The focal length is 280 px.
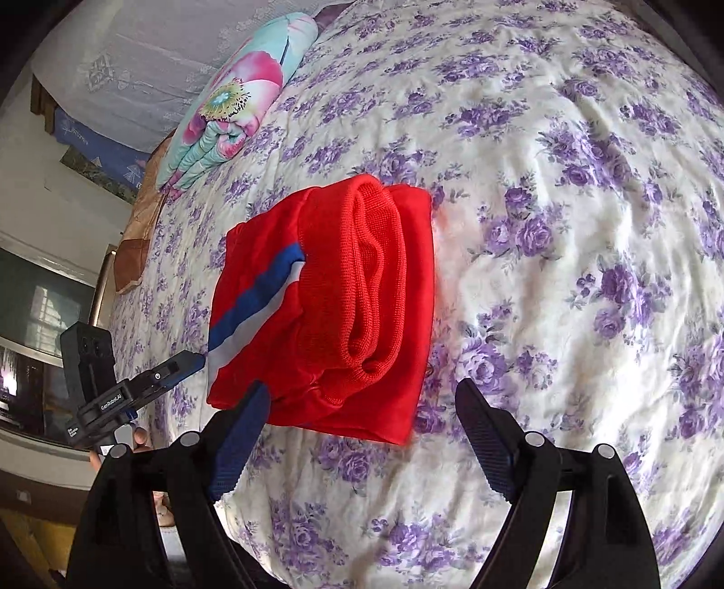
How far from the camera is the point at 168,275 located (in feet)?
1.387

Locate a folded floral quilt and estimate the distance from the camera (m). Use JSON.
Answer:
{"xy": [235, 108], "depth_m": 0.322}

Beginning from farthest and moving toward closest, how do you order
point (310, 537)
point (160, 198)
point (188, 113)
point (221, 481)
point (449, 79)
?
1. point (160, 198)
2. point (188, 113)
3. point (449, 79)
4. point (310, 537)
5. point (221, 481)

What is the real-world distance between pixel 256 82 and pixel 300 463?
0.537m

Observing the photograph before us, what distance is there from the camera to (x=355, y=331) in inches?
5.05

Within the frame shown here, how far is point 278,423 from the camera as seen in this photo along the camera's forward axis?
0.161 m

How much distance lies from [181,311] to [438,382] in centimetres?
35.5

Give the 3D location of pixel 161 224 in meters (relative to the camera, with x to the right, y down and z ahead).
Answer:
(-0.526, -0.220, 0.562)

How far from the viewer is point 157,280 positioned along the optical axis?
17.75 inches

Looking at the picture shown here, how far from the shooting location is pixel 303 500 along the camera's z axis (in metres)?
0.159

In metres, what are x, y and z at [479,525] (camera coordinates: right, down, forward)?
(0.058, 0.108, 0.099)

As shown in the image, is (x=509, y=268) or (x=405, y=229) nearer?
(x=509, y=268)

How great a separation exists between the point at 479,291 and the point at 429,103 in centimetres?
18.4

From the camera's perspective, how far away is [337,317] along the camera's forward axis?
12.7 cm

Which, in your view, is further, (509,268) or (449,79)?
(449,79)

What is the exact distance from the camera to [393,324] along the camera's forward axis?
0.136m

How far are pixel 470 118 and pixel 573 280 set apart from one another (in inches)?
5.80

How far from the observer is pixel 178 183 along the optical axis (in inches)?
20.07
